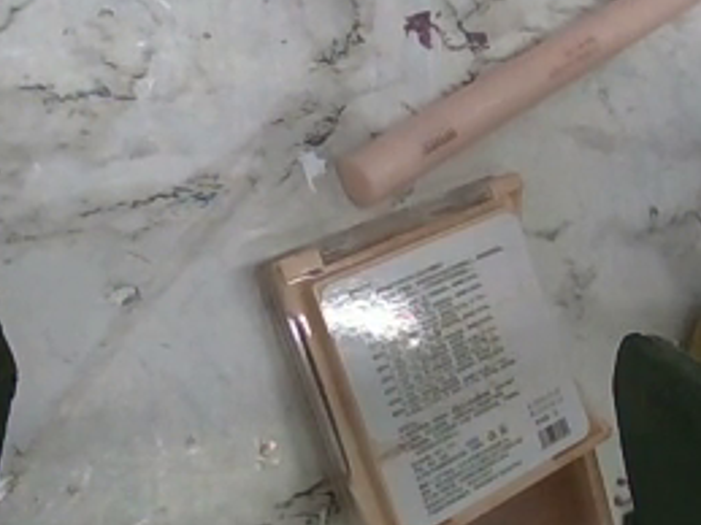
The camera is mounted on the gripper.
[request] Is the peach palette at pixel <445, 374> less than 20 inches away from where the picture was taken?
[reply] yes
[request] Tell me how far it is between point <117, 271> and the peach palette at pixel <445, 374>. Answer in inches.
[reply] roughly 3.0 inches
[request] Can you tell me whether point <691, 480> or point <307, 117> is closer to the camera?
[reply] point <691, 480>
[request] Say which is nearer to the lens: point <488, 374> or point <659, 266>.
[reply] point <488, 374>
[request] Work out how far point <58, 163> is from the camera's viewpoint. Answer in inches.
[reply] roughly 8.2 inches
